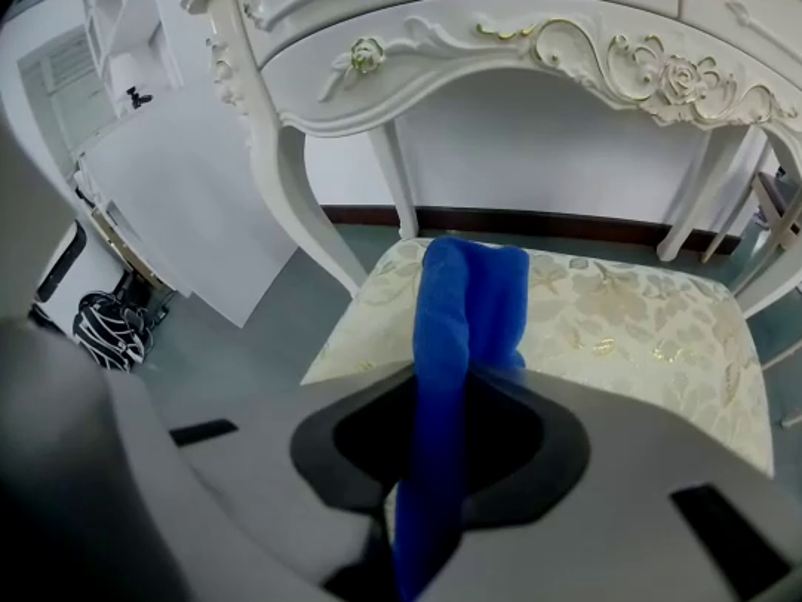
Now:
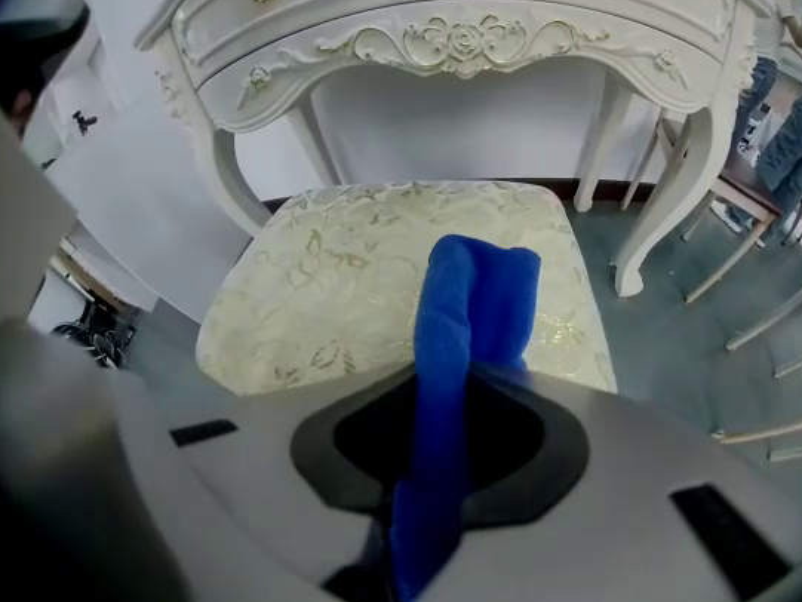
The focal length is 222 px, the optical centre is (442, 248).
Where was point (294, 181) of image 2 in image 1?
[357, 191]
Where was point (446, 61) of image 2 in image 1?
[651, 98]
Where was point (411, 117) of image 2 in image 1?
[502, 139]
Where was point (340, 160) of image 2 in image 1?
[412, 176]
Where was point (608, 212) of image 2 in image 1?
[691, 264]
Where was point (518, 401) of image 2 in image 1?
on the gripper
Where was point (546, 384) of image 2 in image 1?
on the gripper
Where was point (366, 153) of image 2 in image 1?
[444, 172]
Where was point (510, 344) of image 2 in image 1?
on the gripper
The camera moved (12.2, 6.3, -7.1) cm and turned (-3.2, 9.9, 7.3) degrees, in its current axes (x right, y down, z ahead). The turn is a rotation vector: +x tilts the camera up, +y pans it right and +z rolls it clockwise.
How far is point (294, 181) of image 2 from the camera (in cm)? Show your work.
Same point in image 1: (357, 191)
Lens distortion: too large to triangulate
Depth ≈ 81.0 cm
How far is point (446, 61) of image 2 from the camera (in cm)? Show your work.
Same point in image 1: (651, 98)
Lens distortion: too large to triangulate
Depth ≈ 20.6 cm
